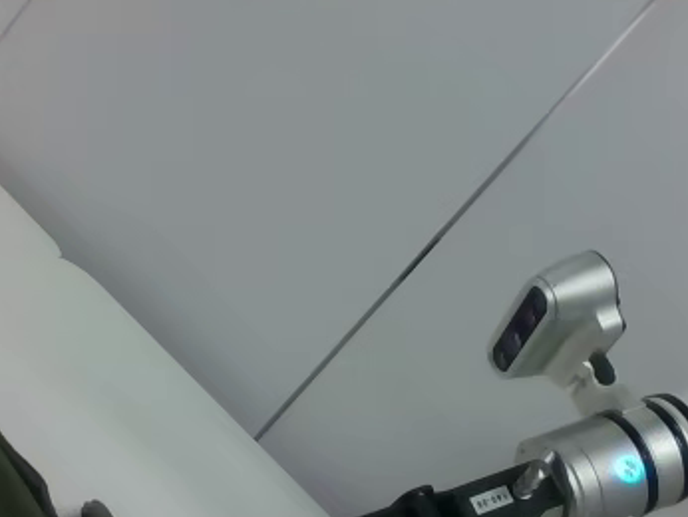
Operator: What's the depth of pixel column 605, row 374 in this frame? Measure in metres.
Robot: 0.717
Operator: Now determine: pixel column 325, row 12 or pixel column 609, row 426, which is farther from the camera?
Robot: pixel column 325, row 12
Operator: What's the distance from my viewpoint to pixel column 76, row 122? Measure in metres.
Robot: 0.971
